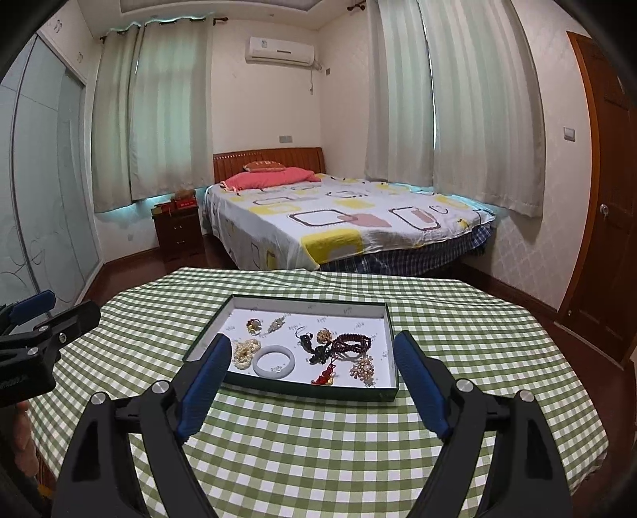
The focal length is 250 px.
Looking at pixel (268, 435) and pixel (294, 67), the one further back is pixel (294, 67).
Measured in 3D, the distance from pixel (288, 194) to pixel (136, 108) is one hundred eighty-nine centimetres.
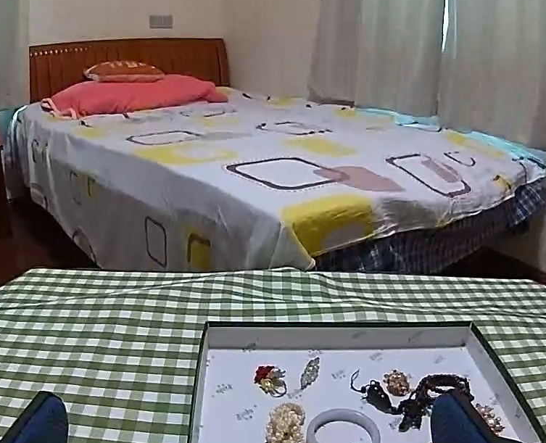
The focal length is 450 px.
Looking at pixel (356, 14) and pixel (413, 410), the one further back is pixel (356, 14).
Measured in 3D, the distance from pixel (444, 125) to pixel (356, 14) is seventy-three centimetres.
